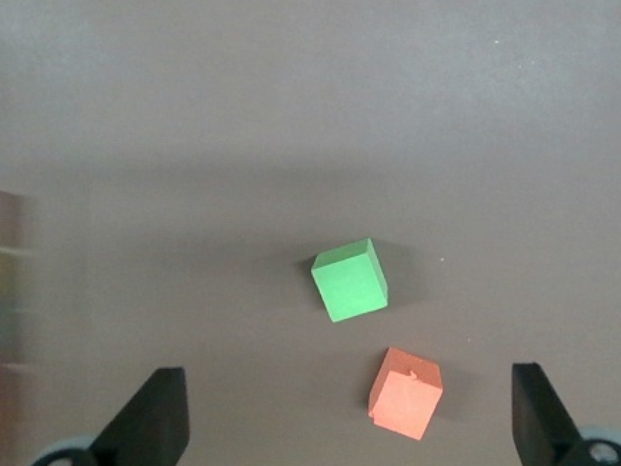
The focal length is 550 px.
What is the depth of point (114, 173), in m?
0.599
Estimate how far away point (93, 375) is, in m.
0.628
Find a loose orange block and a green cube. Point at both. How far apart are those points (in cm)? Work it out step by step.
Loose orange block: at (404, 395), depth ≈ 56.7 cm
Green cube: at (349, 279), depth ≈ 55.2 cm
Difference in the image plane ≈ 13.5 cm
Depth difference = 56.7 - 55.2 = 1.5 cm
Straight-line distance = √(difference in the image plane² + depth difference²) = √(13.5² + 1.5²) = 13.6 cm
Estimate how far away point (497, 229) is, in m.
0.606
